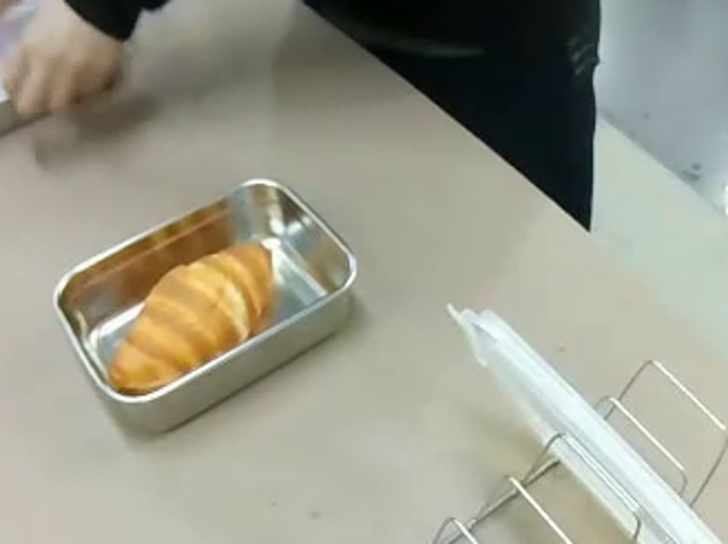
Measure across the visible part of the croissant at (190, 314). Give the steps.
True span ≈ 12.6 cm
Edge pixels: (110, 359), (271, 270)
Span in pixels = sqrt((271 - 110)^2 + (359 - 270)^2) = 184 px
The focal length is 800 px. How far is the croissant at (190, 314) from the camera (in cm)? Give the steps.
Distance from the camera = focal length * true span / span in pixels = 800 * 12.6 / 184 = 54.8 cm
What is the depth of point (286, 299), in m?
0.57
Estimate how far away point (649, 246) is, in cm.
178.2
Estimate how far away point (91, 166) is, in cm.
66.4
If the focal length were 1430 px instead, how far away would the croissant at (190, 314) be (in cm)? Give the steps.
Distance from the camera = focal length * true span / span in pixels = 1430 * 12.6 / 184 = 97.9 cm
